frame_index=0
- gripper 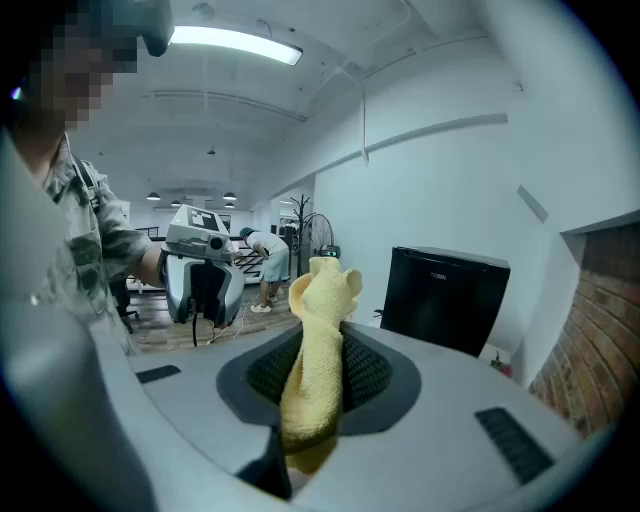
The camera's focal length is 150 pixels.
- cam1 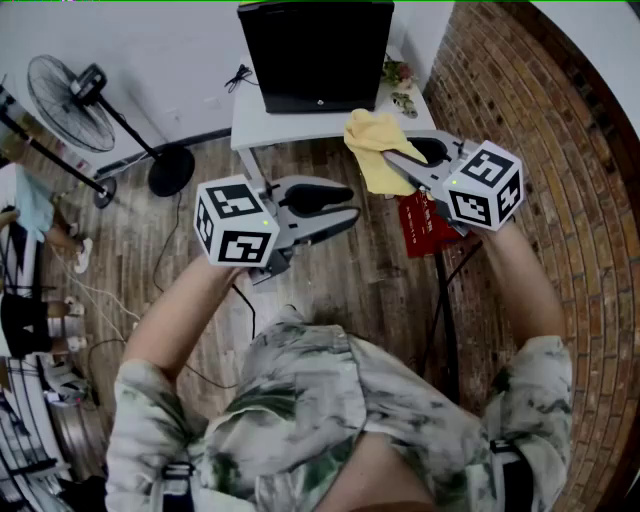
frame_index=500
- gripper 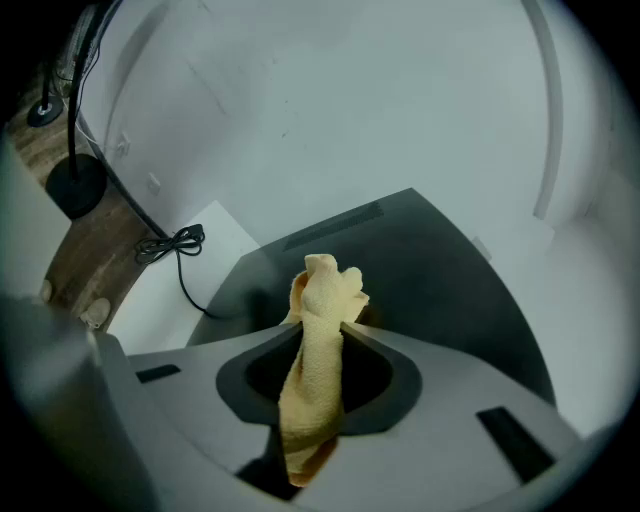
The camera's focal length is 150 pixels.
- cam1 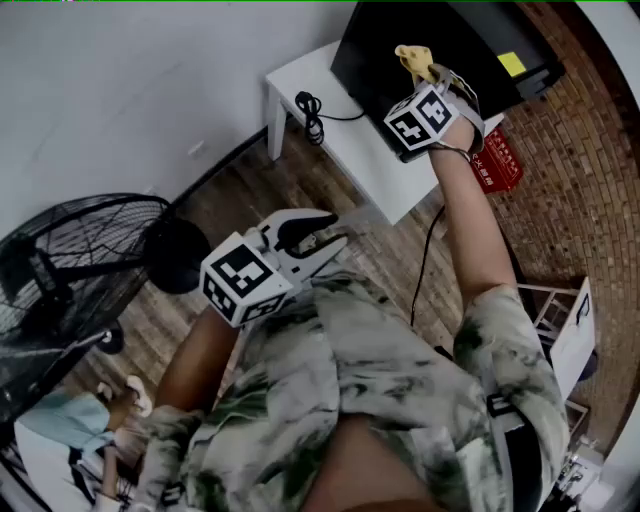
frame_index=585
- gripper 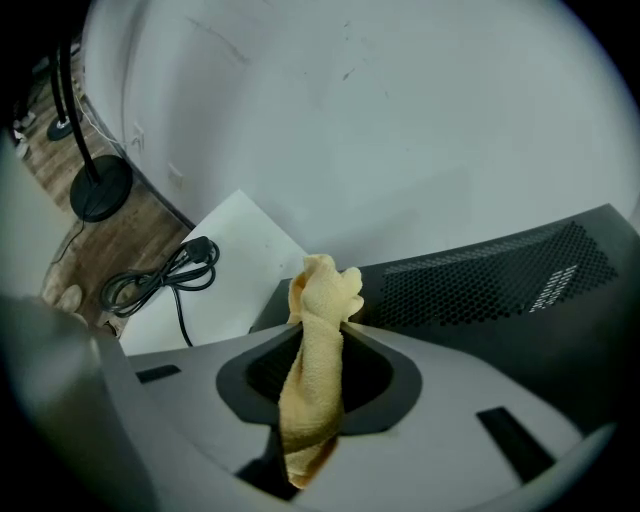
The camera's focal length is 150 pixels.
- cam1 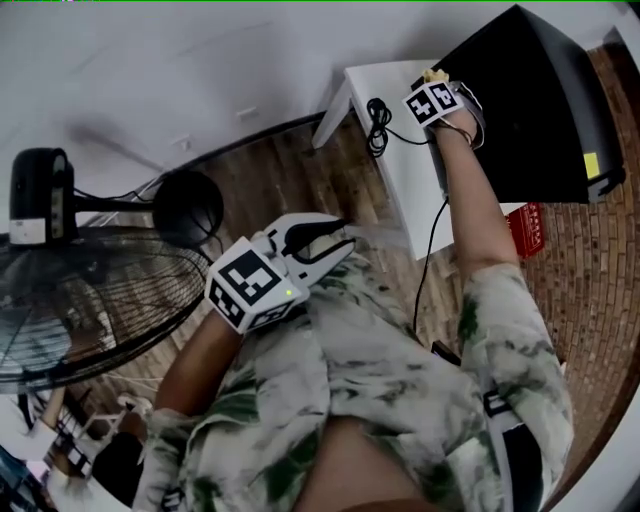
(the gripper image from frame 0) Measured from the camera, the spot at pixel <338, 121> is 176.2 cm away.
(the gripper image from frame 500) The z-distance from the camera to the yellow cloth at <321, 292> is 10.3 cm.
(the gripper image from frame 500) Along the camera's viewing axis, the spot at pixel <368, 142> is 37.1 cm out.
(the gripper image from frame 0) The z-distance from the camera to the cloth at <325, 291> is 10.0 cm.
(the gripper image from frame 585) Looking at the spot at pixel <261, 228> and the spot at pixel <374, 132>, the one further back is the spot at pixel <261, 228>.
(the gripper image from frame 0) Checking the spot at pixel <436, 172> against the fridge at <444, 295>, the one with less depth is the fridge at <444, 295>.
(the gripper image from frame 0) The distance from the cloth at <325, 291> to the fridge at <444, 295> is 51.7 cm.
